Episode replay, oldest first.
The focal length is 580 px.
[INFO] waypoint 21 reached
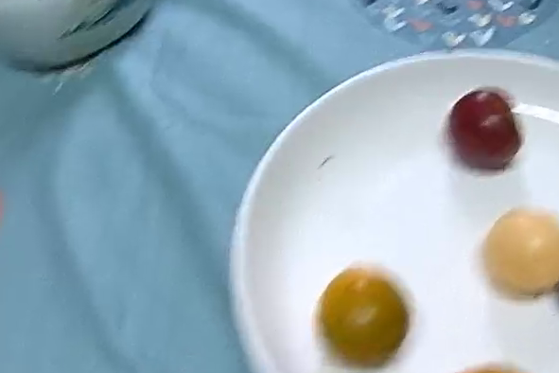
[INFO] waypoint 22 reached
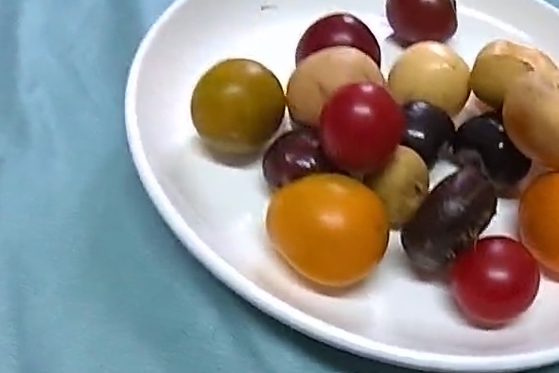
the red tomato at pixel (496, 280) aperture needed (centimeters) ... 3
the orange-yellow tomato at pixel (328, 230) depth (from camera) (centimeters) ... 19
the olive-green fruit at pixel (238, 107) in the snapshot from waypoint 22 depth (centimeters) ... 21
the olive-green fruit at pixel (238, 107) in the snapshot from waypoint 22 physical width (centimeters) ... 4
